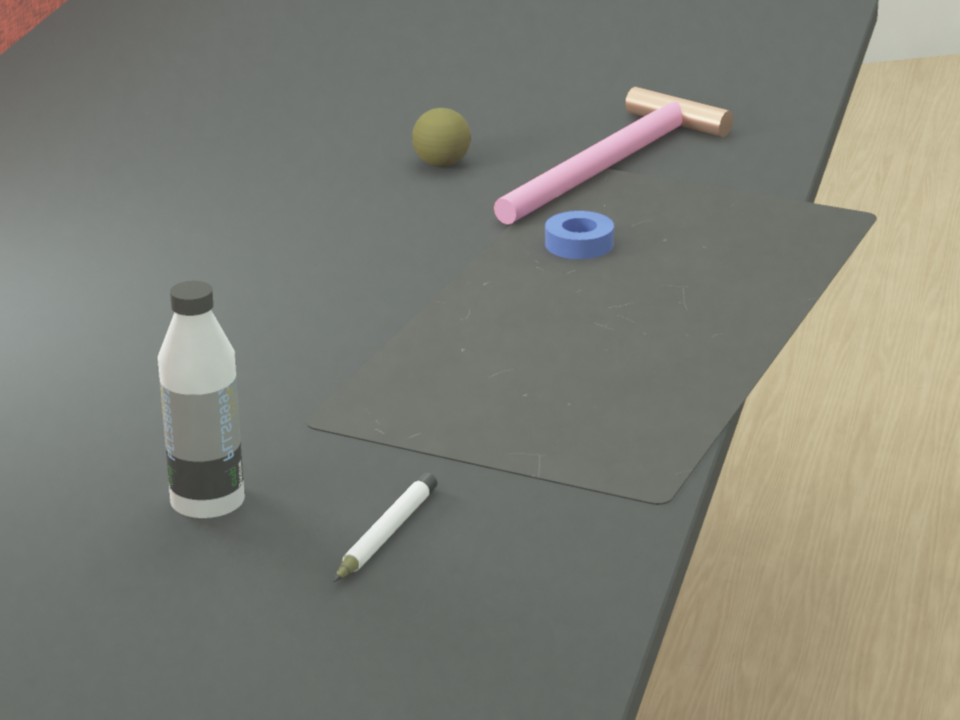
The roll of tape near (x=579, y=235) less wide than 0.4 feet? -> Yes.
Edge to edge, how wide is the ball near (x=441, y=137)? (Unit: feet) -> About 0.2 feet.
What gripper opening do I need for the bottle near (x=200, y=407)? (Unit: feet) -> About 0.2 feet.
Let me know the length of the bottle near (x=200, y=407). (Unit: feet) -> About 0.6 feet.
Pick the nearer of the roll of tape near (x=579, y=235) and the bottle near (x=200, y=407). -> The bottle.
Tell me the distance between the camera and the marker near (x=386, y=525). (Unit: feet) -> About 5.6 feet.
